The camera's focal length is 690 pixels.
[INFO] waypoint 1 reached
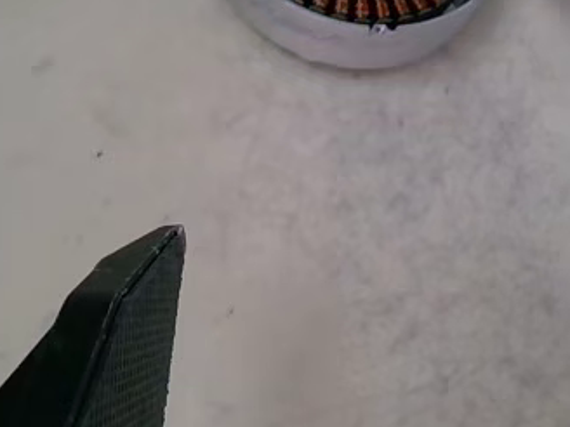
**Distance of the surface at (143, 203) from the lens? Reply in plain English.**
0.184 meters, roughly.

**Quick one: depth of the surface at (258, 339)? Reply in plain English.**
The surface at (258, 339) sits about 0.175 meters away.

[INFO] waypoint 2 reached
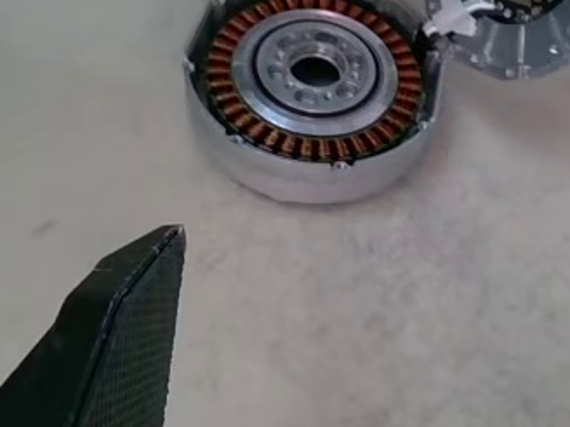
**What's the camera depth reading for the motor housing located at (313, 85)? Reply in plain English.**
Depth: 0.233 meters.

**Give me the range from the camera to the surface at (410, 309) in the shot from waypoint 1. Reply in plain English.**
Looks like 0.182 meters.

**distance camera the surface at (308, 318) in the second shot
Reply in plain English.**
0.212 meters.

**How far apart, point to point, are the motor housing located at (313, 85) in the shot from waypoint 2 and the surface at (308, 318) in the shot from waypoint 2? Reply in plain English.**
About 0.078 meters.

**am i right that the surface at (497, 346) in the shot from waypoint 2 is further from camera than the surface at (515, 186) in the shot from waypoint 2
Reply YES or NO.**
NO

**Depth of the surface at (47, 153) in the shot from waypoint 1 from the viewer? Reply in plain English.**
Roughly 0.185 meters.

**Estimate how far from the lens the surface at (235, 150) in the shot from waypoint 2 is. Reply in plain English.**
The depth is 0.218 meters.

